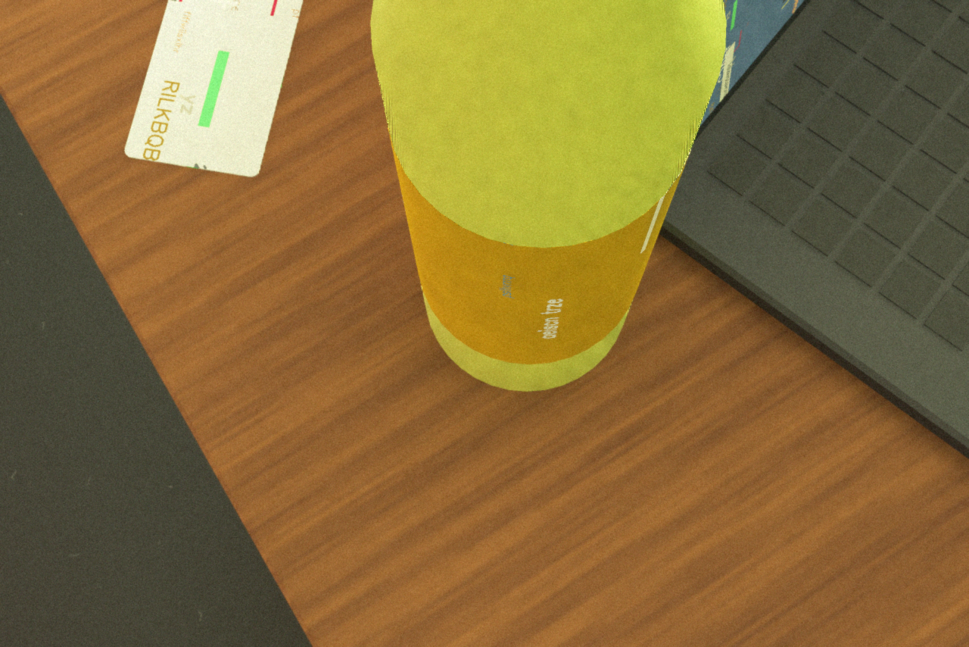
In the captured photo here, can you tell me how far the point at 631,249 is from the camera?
0.29 m

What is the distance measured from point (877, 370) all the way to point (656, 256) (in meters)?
0.09

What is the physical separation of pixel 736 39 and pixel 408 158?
0.18m

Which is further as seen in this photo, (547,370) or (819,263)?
(819,263)

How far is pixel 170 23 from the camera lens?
0.45m

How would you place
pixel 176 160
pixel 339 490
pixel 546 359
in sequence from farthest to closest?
1. pixel 176 160
2. pixel 339 490
3. pixel 546 359

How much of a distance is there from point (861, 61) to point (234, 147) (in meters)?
0.24

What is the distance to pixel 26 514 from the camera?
1246 millimetres

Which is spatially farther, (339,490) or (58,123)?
(58,123)

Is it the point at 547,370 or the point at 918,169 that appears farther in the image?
the point at 918,169

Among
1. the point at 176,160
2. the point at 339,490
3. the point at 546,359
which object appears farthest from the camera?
the point at 176,160

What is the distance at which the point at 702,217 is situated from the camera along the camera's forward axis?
40.9 cm

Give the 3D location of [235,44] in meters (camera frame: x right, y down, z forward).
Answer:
(-0.100, -0.112, 0.446)

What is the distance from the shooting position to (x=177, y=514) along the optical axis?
4.081ft

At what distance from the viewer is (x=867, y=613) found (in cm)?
38.1

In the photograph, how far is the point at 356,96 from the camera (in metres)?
0.44

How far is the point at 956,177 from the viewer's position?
1.354 ft

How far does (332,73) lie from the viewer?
44.2 centimetres

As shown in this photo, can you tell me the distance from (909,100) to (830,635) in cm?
20.0

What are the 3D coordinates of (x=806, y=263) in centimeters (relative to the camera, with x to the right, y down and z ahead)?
(11.7, -2.2, 40.4)

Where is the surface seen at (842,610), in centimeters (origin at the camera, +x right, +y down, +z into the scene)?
(12.3, 9.9, 38.2)

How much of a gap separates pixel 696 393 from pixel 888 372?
67 mm

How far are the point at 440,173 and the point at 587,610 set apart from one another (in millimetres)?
199
